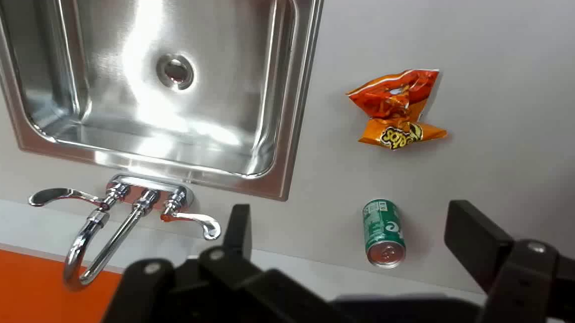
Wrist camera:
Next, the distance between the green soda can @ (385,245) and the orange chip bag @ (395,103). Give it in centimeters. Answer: 20.7 cm
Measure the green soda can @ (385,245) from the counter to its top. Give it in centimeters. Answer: 8.6 cm
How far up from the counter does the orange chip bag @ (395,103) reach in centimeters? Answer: 6.5 cm
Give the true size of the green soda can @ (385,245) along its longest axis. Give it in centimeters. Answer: 10.7 cm
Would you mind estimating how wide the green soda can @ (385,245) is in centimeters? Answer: 5.5 cm
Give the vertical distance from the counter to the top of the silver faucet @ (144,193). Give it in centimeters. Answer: 16.8 cm
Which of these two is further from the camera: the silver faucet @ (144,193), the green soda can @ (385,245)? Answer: the silver faucet
